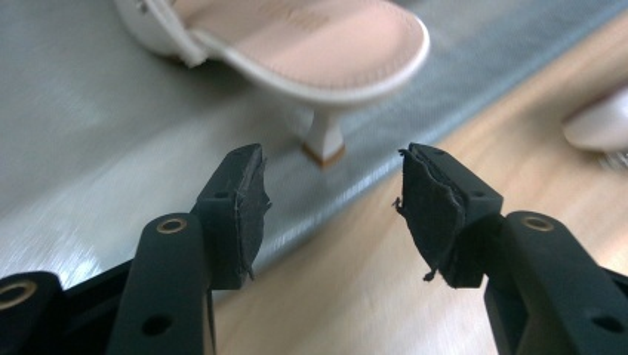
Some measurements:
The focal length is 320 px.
Range to point (x=74, y=203)? Answer in metres. Return JSON. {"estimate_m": 0.141}
I want to know how far point (x=501, y=111) is from the camera. Answer in metres. Return JSON. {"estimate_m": 0.175}
What's the depth to point (x=533, y=39)? Answer in metres. Return JSON. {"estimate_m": 0.194}
Let me know the depth of point (x=301, y=314). Answer in metres. Return JSON. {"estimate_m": 0.131}
Compute the depth of point (x=267, y=265) in camera coordinates. Answer in metres. Return JSON. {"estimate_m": 0.138}
